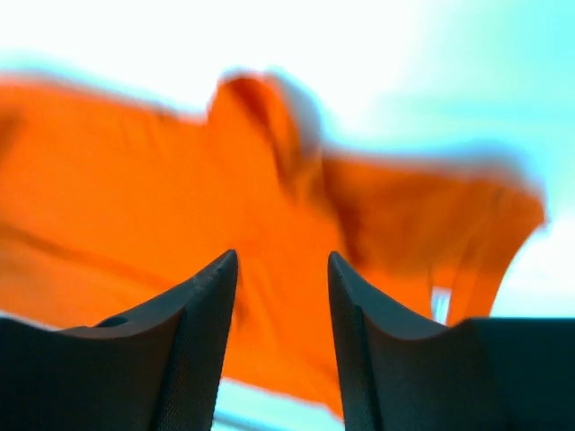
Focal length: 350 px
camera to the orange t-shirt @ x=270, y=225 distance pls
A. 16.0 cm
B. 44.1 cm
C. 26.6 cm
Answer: C
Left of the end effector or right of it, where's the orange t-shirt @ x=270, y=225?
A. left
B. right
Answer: A
